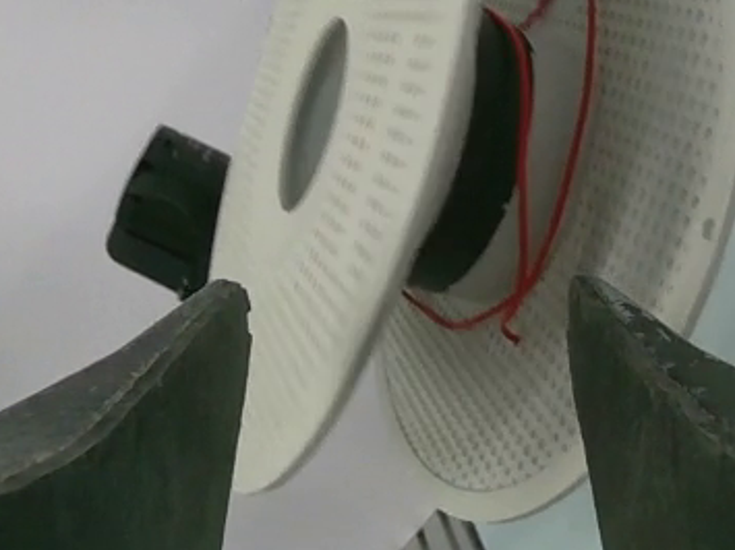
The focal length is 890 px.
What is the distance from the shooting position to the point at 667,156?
0.633 ft

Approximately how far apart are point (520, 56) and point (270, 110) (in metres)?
0.098

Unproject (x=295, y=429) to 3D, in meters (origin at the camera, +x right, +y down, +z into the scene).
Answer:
(-0.015, 0.031, 0.188)

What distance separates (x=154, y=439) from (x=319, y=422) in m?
0.079

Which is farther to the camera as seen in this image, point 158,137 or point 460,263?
point 158,137

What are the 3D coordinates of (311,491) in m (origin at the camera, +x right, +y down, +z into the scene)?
(-0.051, 0.201, 0.857)

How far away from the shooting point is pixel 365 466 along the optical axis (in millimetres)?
856

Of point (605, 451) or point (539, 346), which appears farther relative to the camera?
point (539, 346)

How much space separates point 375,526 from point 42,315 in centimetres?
36.4

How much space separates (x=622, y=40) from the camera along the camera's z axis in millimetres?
221

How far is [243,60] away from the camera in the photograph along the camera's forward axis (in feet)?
2.509

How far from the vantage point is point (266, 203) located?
268 mm

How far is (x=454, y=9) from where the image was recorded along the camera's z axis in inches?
6.20

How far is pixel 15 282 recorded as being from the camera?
79.3 cm

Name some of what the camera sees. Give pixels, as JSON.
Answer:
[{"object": "cable", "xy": [520, 170]}]

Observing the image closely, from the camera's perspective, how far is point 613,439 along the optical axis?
118 mm

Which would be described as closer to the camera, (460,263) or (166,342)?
(166,342)
